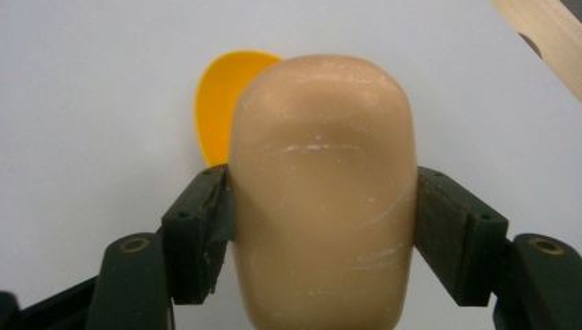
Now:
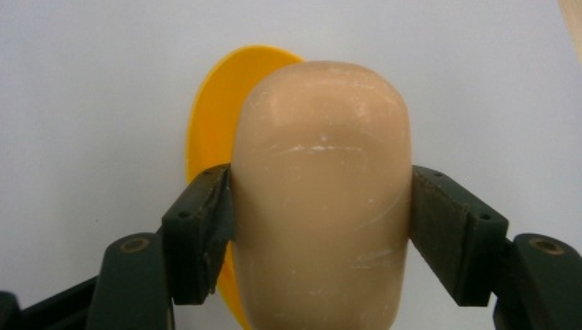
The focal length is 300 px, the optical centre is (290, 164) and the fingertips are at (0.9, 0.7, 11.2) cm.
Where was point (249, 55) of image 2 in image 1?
[236, 60]
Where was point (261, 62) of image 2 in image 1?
[249, 66]
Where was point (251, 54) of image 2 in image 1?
[238, 58]
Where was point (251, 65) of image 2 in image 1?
[239, 69]
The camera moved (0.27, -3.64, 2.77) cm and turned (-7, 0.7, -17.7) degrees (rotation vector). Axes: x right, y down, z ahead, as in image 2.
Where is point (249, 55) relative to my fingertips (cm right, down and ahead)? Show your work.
In image 1: (236, 60)
Lens distortion: small
Corrected for the turn = (236, 60) rotated by (7, -0.7, 17.7) degrees = (271, 4)
Parallax in y = 4 - 55 = -51 px
Pixels from centre = 4 - 164 = -160 px
Depth = (focal length * move down - pixels from centre * move ahead) / parallax = (300 * (-3.64) - (-160) * 2.77) / (-51) = (-1092 - (-443.2)) / (-51) = -648.8 / (-51) = 12.7 cm
Right of the camera = (x - centre x) * depth / focal length = (249 - 290) * 12.7 / 300 = -1.7 cm
Down from the camera = (y - centre y) * depth / focal length = (55 - 164) * 12.7 / 300 = -4.6 cm
Offset = (right, down, depth) - fingertips = (-1.7, -4.6, 12.7) - (0.9, 0.7, 11.2) = (-2.6, -5.3, 1.5) cm
Between the fingers? no
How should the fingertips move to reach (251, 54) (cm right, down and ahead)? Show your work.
In image 1: (238, 58)
Lens distortion: small
Corrected for the turn = (238, 58) rotated by (7, -0.7, 17.7) degrees = (274, 3)
Parallax in y = 3 - 54 = -51 px
Pixels from centre = 3 - 164 = -161 px
Depth = (focal length * move down - pixels from centre * move ahead) / parallax = (300 * (-3.64) - (-161) * 2.77) / (-51) = (-1092 - (-445.97)) / (-51) = -646.03 / (-51) = 12.7 cm
Right of the camera = (x - centre x) * depth / focal length = (251 - 290) * 12.7 / 300 = -1.7 cm
Down from the camera = (y - centre y) * depth / focal length = (54 - 164) * 12.7 / 300 = -4.7 cm
Offset = (right, down, depth) - fingertips = (-1.7, -4.7, 12.7) - (0.9, 0.7, 11.2) = (-2.6, -5.4, 1.5) cm
Between the fingers? no
